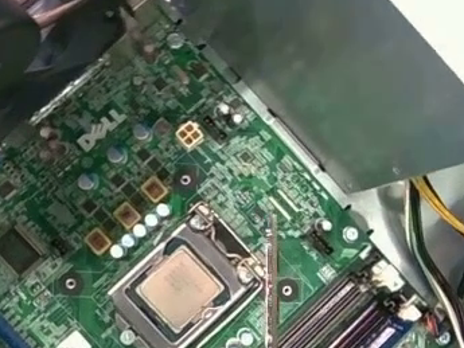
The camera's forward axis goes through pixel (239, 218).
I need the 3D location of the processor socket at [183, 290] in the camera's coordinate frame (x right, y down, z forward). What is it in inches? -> (-1.1, 1.4, 10.1)
